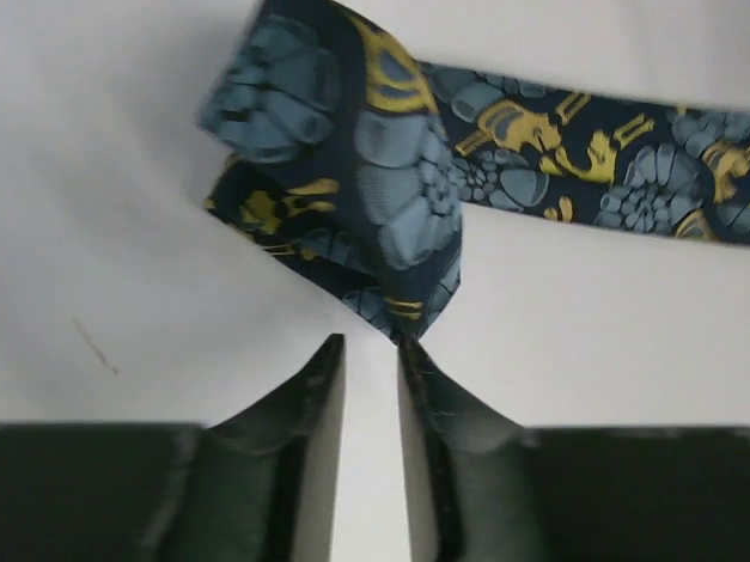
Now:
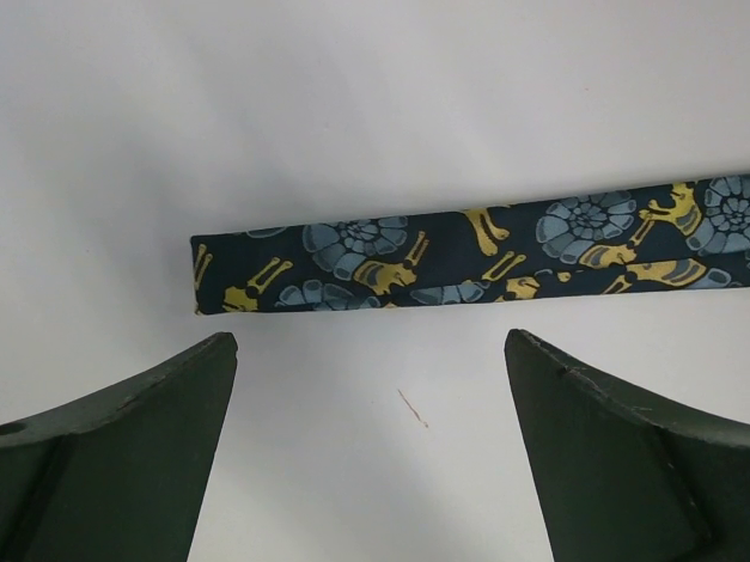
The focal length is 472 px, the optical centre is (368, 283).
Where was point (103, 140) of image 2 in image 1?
out of view
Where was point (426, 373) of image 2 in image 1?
[112, 297]
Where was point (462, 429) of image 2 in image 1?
[163, 377]
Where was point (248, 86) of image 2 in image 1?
out of view
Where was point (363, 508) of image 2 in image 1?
hidden
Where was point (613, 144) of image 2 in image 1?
hidden
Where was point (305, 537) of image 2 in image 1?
out of view
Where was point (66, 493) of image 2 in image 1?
on the gripper
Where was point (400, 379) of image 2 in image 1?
[72, 303]
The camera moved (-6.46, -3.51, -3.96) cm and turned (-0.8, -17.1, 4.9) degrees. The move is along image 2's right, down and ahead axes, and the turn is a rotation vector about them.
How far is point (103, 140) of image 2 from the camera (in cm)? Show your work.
Same point in image 1: out of view, so can't triangulate
Depth ~ 20.7 cm
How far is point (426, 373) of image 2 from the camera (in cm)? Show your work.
Same point in image 1: (112, 297)
Lens distortion: small
Without the rotation = (112, 297) rotated by (0.8, 17.1, -4.9) degrees = (275, 303)
Parallax in x = 275 - 426 = -151 px
Pixels from centre = 275 - 368 = -93 px
Depth = (focal length * move right - pixels from centre * move ahead) / parallax = (472 * (-6.46) - (-93) * (-3.96)) / (-151) = (-3049.12 - 368.28) / (-151) = -3417.4 / (-151) = 22.6 cm
